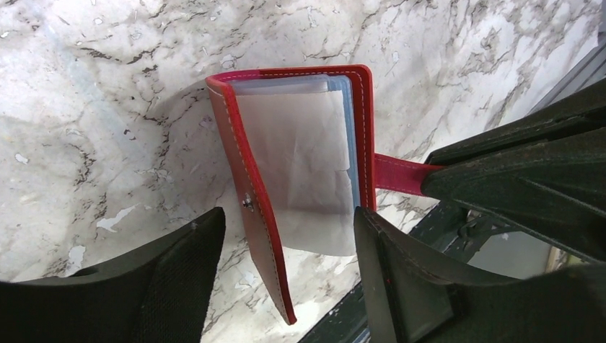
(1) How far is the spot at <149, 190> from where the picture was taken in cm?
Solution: 15.9 centimeters.
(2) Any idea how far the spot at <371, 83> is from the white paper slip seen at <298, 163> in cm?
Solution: 4.7 centimeters.
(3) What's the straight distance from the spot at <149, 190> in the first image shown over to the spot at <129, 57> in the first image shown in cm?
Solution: 6.4 centimeters.
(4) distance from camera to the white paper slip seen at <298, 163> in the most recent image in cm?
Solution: 13.9 centimeters.
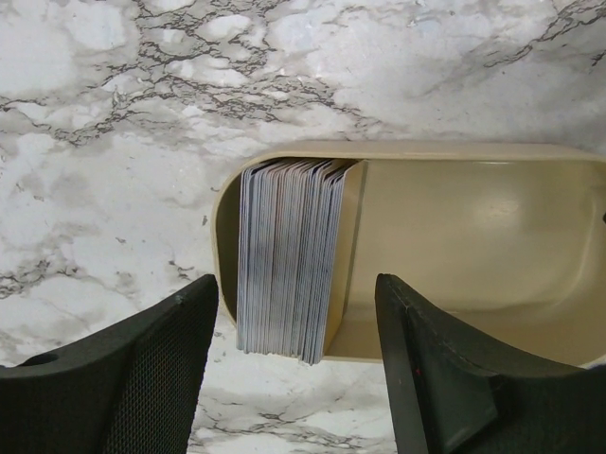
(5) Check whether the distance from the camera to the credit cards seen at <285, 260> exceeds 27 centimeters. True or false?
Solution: False.
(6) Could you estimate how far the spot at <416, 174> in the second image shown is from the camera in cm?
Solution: 20.5 centimeters.
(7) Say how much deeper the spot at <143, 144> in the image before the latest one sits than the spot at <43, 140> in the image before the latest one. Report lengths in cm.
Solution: 2.2 centimeters.
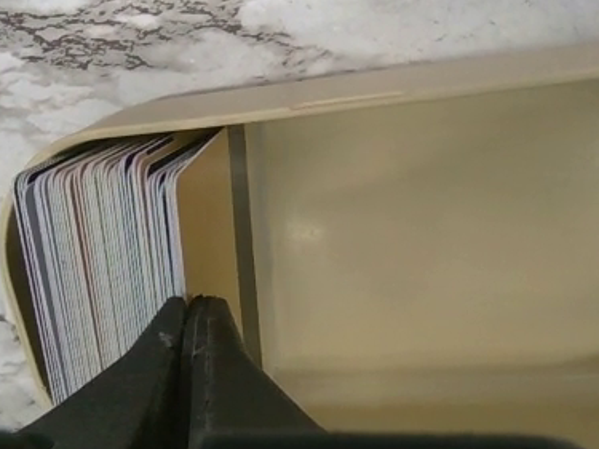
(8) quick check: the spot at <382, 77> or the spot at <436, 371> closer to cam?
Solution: The spot at <382, 77>.
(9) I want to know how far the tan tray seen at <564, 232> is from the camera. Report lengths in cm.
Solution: 18.9 centimeters.
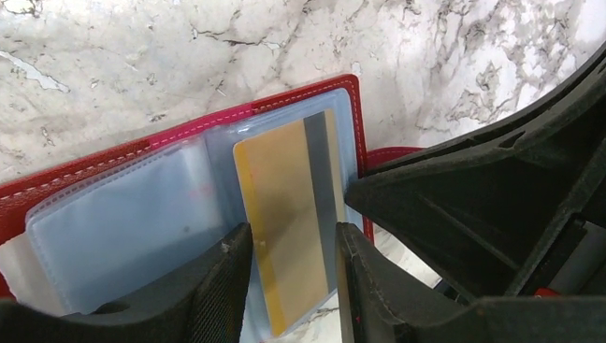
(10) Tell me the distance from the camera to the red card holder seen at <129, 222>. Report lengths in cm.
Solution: 11.9 centimeters.
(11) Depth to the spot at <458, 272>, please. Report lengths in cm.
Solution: 15.8 centimeters.
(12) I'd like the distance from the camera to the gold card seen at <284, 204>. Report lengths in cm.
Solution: 16.1 centimeters.
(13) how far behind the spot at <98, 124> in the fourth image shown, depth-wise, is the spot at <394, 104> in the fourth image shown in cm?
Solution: 9.1 centimeters.
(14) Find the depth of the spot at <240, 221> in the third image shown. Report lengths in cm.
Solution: 19.3 centimeters.
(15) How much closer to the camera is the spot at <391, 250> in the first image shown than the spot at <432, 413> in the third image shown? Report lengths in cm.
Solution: 11.8 centimeters.
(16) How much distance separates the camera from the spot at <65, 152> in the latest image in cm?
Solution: 12.0 centimeters.
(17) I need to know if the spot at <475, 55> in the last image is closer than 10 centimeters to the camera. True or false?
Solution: False.
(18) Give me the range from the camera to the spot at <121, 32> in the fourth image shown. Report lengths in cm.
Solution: 12.5 centimeters.
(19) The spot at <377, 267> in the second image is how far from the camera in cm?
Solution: 22.5 centimeters.
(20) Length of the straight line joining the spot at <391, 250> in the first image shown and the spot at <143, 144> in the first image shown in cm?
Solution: 12.5 centimeters.
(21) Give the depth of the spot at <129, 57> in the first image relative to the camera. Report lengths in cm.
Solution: 13.9 centimeters.
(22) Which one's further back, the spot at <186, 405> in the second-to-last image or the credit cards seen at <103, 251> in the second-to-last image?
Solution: The credit cards seen at <103, 251> in the second-to-last image.
